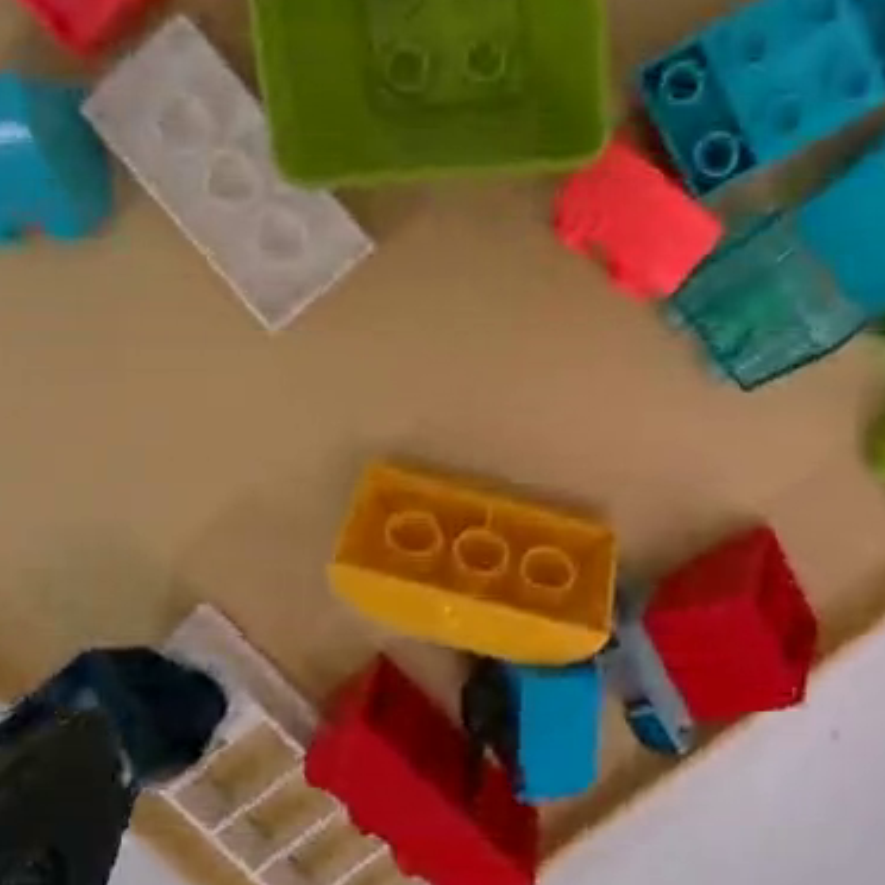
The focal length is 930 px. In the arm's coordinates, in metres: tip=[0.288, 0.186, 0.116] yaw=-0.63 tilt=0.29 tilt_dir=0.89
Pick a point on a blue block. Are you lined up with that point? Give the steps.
Blue block: at (557, 731)
Spot straight below the gripper: (563, 460)
Gap right in the image ~ -0.002 m
Gap up in the image ~ -0.058 m
Image right, in the arm's axes = (cos(yaw), sin(yaw)) = (cos(-0.63), sin(-0.63)) = (0.808, -0.589)
Image up, in the arm's axes = (-sin(yaw), cos(yaw)) = (0.589, 0.808)
Move = gap right * image right + gap up * image up = -0.002 * (0.808, -0.589) + (-0.058) * (0.589, 0.808) = (-0.036, -0.046) m
Target = tip + move = (0.288, 0.186) + (-0.036, -0.046) = (0.252, 0.140) m
Distance to move = sqrt((-0.036)**2 + (-0.046)**2) = 0.058 m
Lined up (within 0.02 m)? 0.058 >= 0.02, so no
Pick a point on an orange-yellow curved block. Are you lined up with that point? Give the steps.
Orange-yellow curved block: at (476, 562)
Spot straight below the gripper: (563, 460)
Gap right in the image ~ -0.020 m
Gap up in the image ~ -0.021 m
Image right, in the arm's axes = (cos(yaw), sin(yaw)) = (cos(-0.63), sin(-0.63)) = (0.808, -0.589)
Image up, in the arm's axes = (-sin(yaw), cos(yaw)) = (0.589, 0.808)
Move = gap right * image right + gap up * image up = -0.020 * (0.808, -0.589) + (-0.021) * (0.589, 0.808) = (-0.029, -0.005) m
Target = tip + move = (0.288, 0.186) + (-0.029, -0.005) = (0.259, 0.181) m
Distance to move = sqrt((-0.029)**2 + (-0.005)**2) = 0.029 m
Lined up (within 0.02 m)? 0.029 >= 0.02, so no
